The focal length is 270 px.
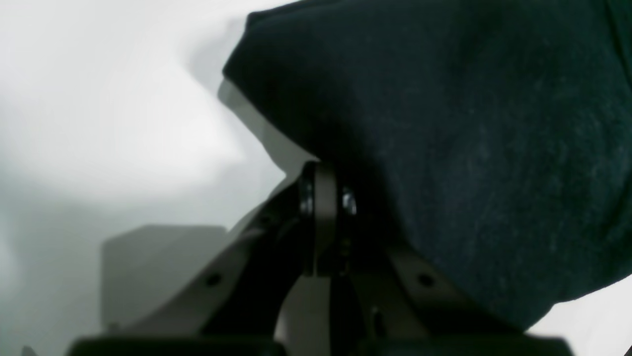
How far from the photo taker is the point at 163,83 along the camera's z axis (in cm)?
11.1

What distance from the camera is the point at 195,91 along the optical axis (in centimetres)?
11.4

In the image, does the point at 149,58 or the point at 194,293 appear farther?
the point at 149,58

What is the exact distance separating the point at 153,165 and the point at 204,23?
0.208ft

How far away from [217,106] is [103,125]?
1.76 inches

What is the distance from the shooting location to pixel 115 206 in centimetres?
11.1

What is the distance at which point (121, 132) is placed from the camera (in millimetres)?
109

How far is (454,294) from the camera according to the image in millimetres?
59

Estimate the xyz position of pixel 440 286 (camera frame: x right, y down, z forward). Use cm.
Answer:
(2.7, 2.4, 6.1)

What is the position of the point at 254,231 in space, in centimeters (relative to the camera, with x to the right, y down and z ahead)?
(-2.0, 1.5, 8.2)

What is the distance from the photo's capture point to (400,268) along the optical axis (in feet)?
0.22

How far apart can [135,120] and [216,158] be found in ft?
0.11

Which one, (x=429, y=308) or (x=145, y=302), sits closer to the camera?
(x=429, y=308)

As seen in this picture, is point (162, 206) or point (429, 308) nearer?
point (429, 308)

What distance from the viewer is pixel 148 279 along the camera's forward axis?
0.382ft

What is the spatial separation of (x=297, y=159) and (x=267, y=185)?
0.060ft

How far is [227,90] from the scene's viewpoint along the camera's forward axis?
116mm

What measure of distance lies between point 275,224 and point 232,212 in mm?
44

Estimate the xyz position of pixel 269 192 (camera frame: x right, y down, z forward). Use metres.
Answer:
(-0.024, 0.005, 0.124)

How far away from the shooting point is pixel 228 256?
70 millimetres

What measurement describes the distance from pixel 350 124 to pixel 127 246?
4.19 inches
